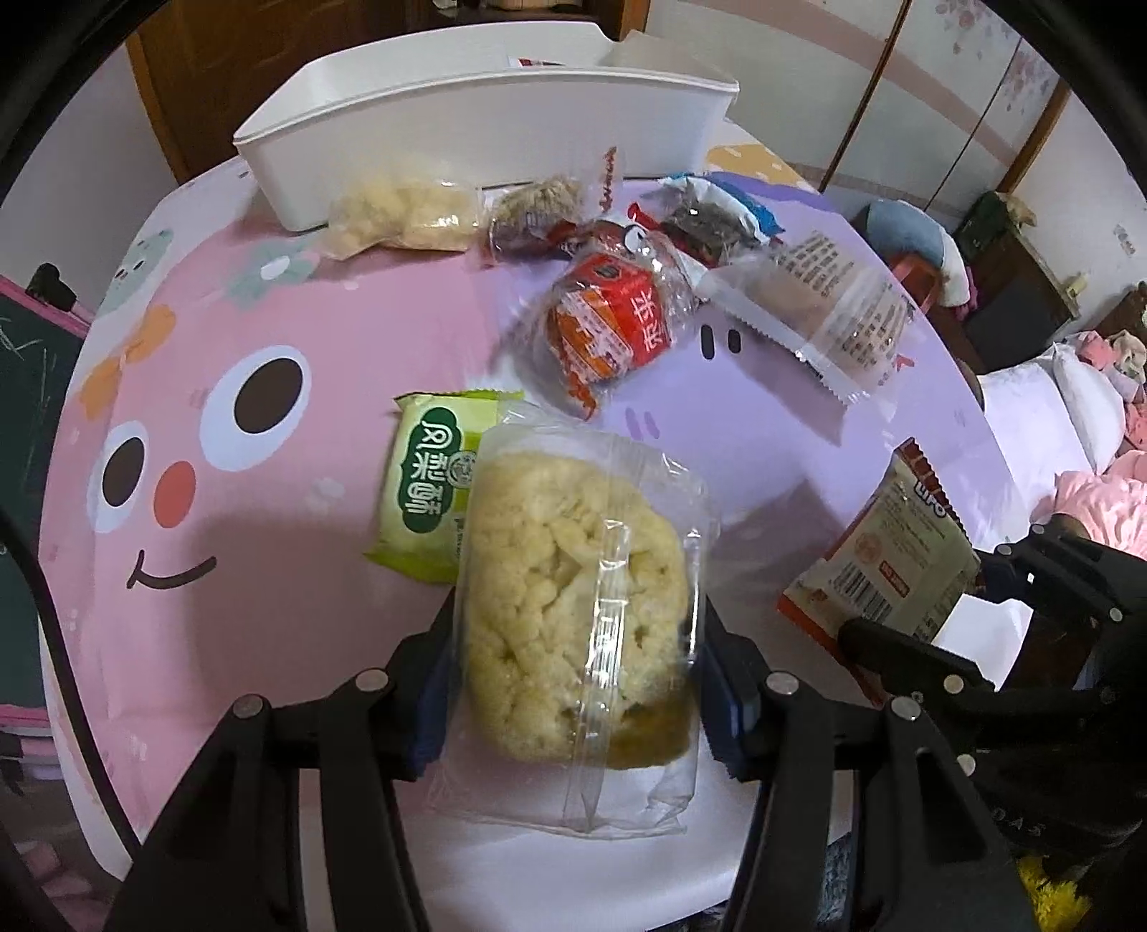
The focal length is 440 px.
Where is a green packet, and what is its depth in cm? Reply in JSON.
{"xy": [429, 494], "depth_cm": 13.9}
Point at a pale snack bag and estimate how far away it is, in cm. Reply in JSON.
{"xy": [402, 214], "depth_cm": 18.2}
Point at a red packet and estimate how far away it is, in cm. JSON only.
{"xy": [616, 322], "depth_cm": 15.0}
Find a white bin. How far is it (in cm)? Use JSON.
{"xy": [487, 136], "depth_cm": 19.0}
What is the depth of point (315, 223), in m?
0.207
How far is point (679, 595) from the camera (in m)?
0.094
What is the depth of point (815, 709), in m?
0.064
